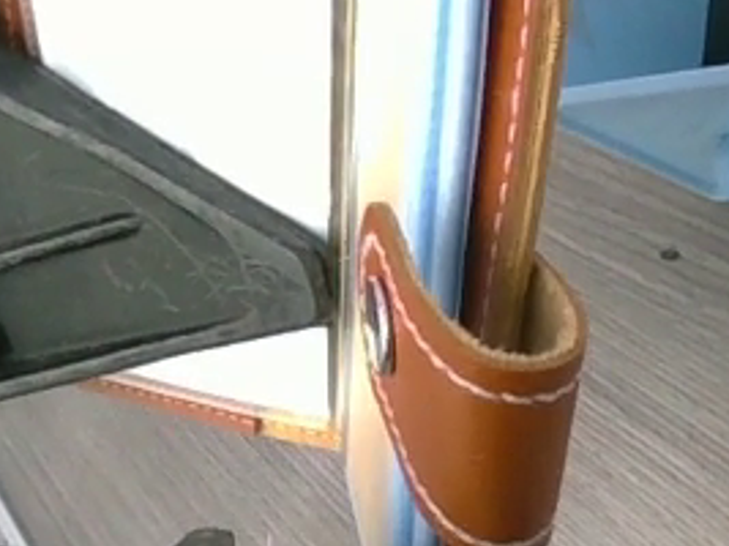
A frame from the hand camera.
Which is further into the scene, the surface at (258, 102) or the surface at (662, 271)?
surface at (662, 271)

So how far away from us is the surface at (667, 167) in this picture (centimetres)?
30.3

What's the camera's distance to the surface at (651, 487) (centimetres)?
31.6

